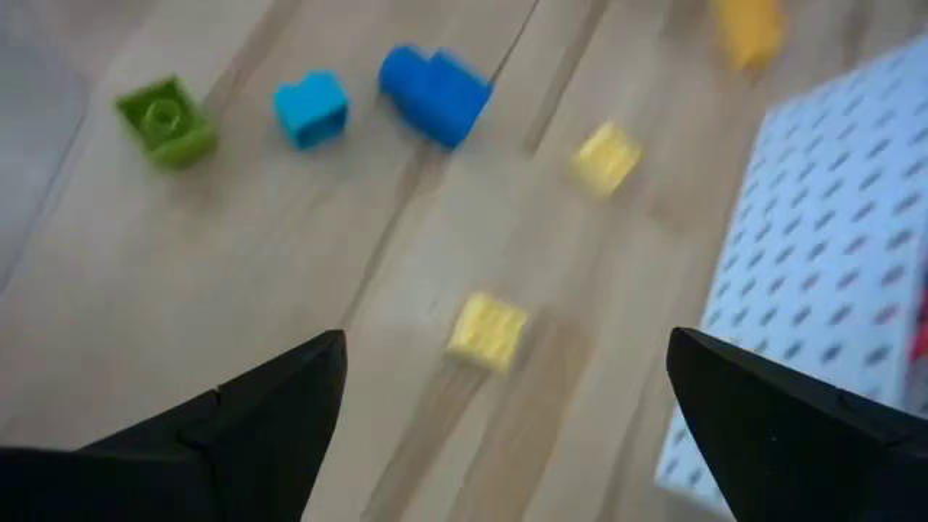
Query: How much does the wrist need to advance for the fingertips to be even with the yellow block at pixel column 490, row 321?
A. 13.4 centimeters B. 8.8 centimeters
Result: A.
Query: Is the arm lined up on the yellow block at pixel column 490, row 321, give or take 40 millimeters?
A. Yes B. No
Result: B.
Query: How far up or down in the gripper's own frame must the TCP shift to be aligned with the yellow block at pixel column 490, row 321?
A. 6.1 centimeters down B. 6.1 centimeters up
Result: A.
